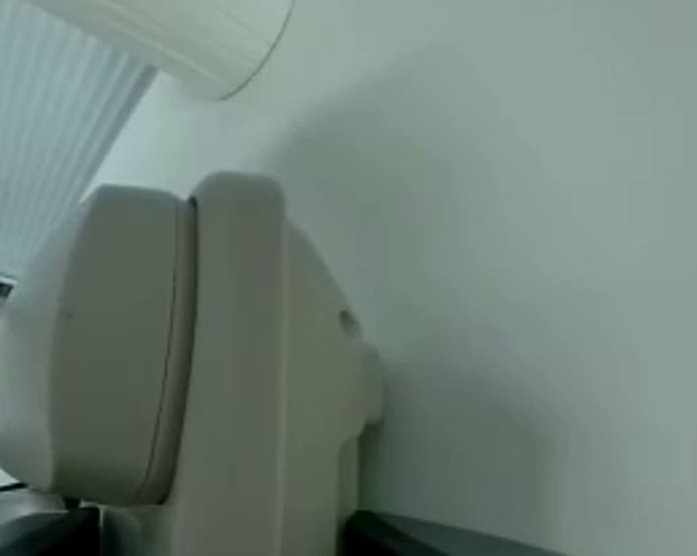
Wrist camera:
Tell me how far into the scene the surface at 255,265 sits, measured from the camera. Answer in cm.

It's about 6.8 cm away.

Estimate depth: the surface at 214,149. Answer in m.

Around 0.245 m.

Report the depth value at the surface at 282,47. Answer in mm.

Around 210 mm.

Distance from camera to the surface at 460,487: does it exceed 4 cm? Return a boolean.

true

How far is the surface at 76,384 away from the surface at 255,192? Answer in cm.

About 4.6 cm, straight-line.

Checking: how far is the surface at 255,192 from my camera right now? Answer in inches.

About 2.9 in from the camera.

